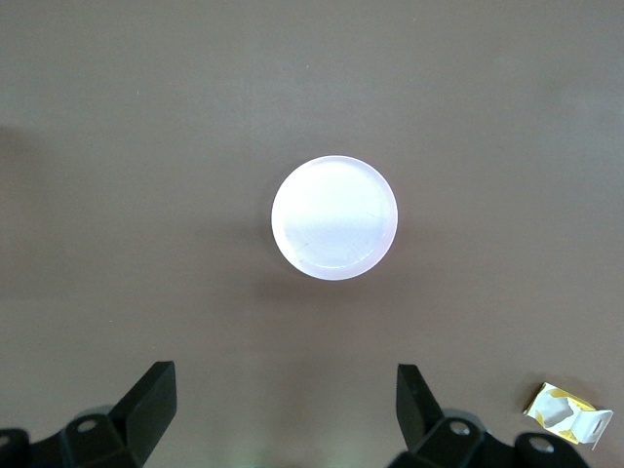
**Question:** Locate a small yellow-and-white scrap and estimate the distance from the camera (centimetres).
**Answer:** <567, 411>, 63 cm

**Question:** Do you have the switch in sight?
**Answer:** No.

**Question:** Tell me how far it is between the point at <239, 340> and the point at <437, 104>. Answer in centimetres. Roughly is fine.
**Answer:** 47

